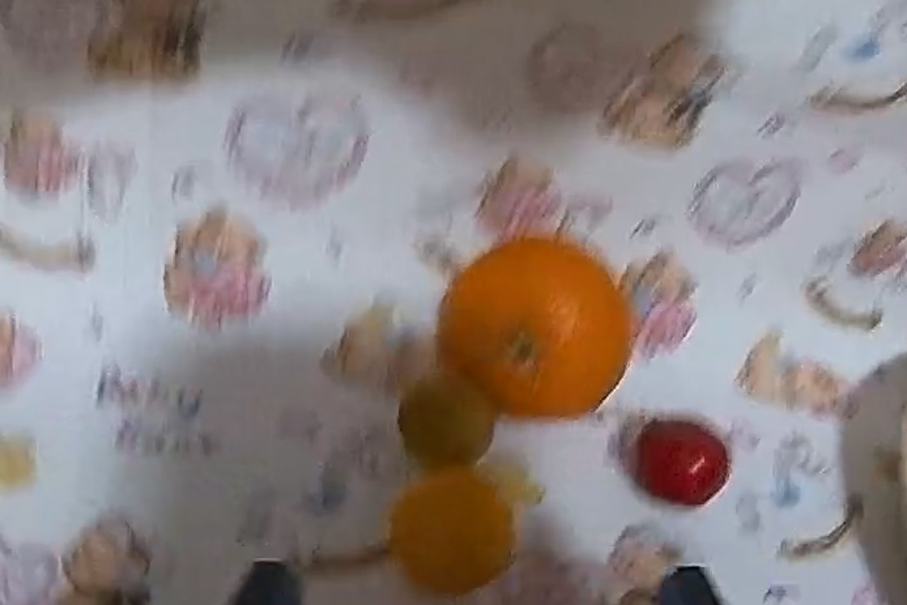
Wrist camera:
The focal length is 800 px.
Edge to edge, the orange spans 5 cm.
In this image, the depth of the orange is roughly 20 cm.
